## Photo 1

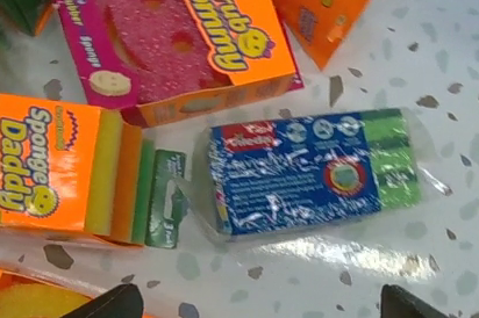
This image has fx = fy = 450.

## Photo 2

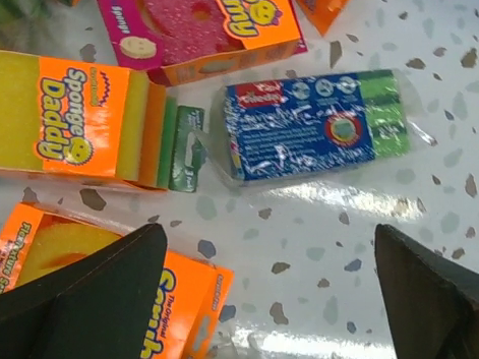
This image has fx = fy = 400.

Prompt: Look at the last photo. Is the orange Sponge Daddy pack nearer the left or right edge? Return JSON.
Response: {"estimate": "left"}

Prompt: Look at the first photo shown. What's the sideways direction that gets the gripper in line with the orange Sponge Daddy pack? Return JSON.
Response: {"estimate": "left"}

